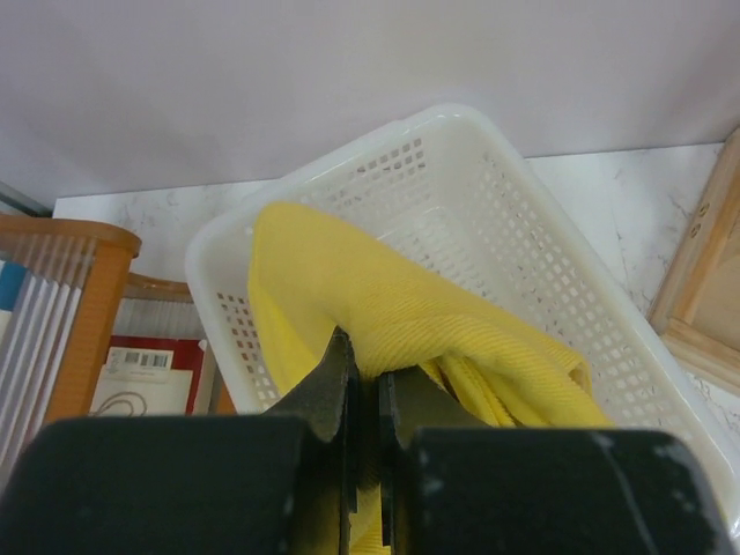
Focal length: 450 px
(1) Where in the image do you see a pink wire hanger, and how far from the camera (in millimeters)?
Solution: Not in frame.
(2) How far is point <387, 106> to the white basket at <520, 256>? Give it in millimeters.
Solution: 166
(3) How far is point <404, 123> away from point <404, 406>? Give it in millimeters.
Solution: 318
